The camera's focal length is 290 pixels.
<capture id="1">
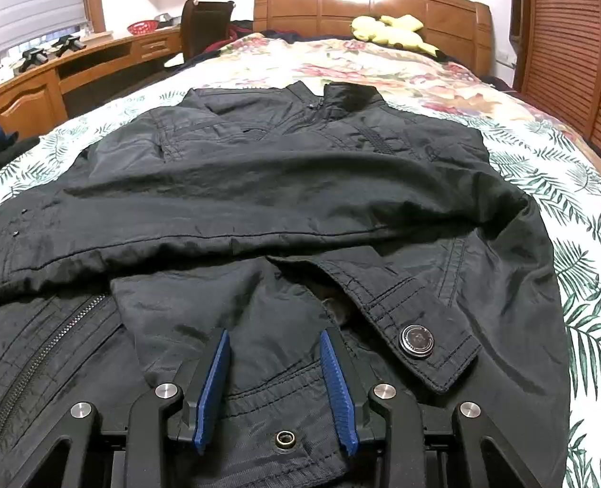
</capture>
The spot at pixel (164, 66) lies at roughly 1.344 m from the camera.
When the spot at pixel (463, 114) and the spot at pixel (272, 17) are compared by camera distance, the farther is the spot at pixel (272, 17).
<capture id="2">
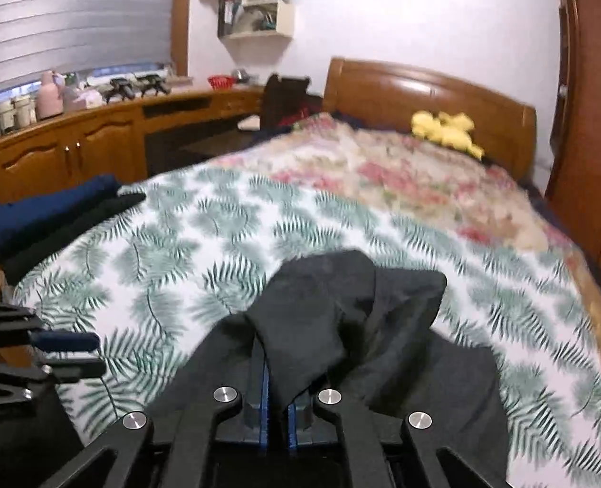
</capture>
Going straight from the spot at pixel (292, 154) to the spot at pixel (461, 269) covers 0.844 m.
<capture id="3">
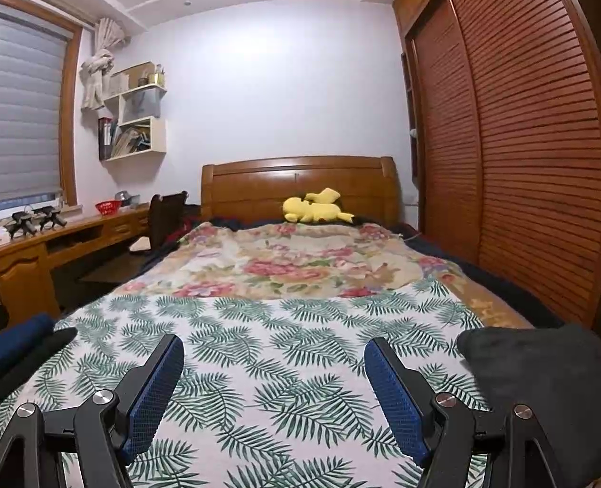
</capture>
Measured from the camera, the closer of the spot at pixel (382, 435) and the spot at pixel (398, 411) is the spot at pixel (398, 411).
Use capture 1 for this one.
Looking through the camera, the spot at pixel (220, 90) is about 0.452 m away.
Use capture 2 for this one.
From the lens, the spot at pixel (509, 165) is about 1.487 m away.
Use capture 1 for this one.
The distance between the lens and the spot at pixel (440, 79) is 0.914 m.
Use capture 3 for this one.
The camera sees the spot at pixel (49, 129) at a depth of 1.361 m.
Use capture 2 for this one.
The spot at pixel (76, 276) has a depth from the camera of 0.372 m.
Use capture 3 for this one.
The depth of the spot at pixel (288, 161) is 2.140 m.
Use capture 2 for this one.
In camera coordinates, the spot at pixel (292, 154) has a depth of 1.169 m.
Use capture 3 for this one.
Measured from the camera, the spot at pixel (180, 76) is 2.036 m away.
